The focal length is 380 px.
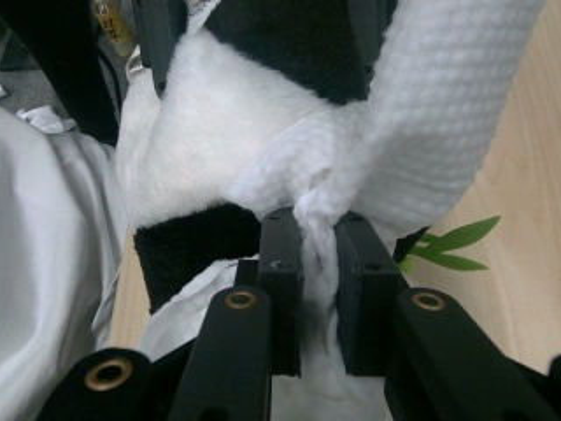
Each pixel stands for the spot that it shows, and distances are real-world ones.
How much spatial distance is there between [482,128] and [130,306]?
0.207 m

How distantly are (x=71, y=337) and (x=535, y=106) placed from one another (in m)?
0.381

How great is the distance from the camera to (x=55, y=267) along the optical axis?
30.2 cm

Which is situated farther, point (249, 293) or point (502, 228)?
point (502, 228)

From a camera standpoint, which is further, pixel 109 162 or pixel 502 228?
pixel 109 162

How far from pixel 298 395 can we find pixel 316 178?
0.052m

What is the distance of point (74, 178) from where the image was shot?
0.347 metres

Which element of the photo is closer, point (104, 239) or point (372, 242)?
point (372, 242)

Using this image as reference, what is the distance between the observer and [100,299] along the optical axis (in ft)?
1.057

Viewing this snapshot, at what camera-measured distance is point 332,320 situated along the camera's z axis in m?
0.088

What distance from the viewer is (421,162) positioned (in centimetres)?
9.3

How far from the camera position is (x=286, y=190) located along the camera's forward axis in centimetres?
10.7

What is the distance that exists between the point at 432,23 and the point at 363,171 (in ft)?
0.111

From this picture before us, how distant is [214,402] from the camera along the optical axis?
47 mm

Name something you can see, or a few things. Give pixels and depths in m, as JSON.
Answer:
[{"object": "towel", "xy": [314, 228], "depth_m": 0.098}, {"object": "green leaf sprig", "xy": [449, 241], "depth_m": 0.226}]

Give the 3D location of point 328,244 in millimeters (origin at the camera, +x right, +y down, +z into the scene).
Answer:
(12, 9, 95)

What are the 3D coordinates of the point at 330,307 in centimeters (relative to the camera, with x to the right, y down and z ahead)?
(1.2, 2.3, 8.9)

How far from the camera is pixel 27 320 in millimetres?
285
